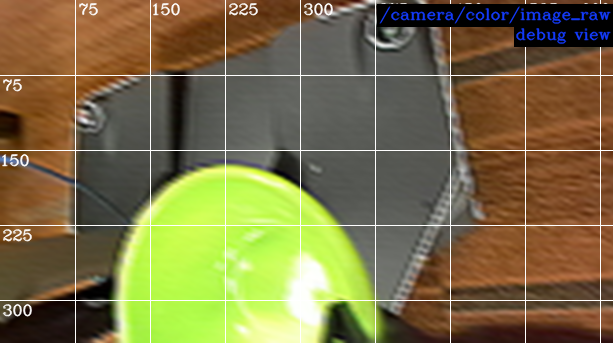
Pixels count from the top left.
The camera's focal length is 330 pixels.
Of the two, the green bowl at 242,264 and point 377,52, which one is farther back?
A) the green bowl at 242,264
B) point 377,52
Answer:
B
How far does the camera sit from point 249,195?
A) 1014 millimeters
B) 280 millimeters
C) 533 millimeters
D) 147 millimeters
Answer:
D
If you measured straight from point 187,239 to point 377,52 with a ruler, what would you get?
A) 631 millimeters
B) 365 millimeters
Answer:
B
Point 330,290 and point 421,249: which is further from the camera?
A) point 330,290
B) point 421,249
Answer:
B
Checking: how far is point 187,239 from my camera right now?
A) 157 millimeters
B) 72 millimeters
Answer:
A
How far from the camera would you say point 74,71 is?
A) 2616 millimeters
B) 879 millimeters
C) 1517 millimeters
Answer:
B
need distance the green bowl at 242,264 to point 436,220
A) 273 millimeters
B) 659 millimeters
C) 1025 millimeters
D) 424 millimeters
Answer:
A
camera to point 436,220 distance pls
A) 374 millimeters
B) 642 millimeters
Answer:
A
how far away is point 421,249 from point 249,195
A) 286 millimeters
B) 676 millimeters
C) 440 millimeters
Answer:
A
